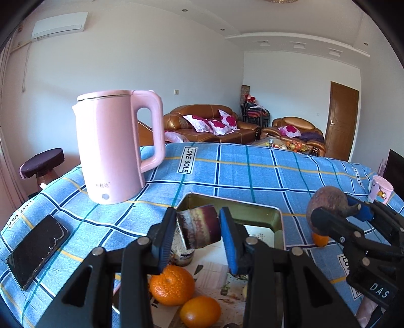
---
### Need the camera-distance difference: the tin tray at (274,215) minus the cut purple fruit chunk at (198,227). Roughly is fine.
10cm

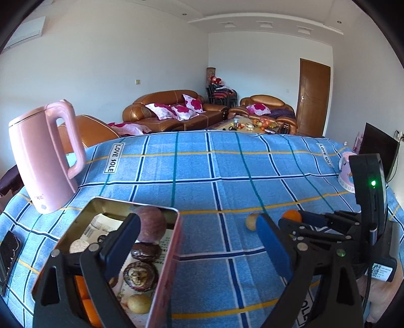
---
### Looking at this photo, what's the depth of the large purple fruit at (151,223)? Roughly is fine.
16cm

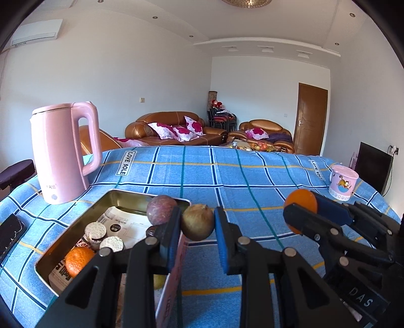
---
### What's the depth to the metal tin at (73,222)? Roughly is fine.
15cm

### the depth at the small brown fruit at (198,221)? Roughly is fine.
10cm

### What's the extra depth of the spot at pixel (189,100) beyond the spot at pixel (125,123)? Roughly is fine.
123cm

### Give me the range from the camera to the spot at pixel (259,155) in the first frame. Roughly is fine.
40cm

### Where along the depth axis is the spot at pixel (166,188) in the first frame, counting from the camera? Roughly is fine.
32cm

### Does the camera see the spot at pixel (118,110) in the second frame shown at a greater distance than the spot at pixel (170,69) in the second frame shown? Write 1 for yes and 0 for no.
0

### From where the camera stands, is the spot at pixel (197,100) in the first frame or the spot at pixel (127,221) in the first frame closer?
the spot at pixel (127,221) in the first frame

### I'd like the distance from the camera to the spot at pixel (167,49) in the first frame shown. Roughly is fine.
199cm

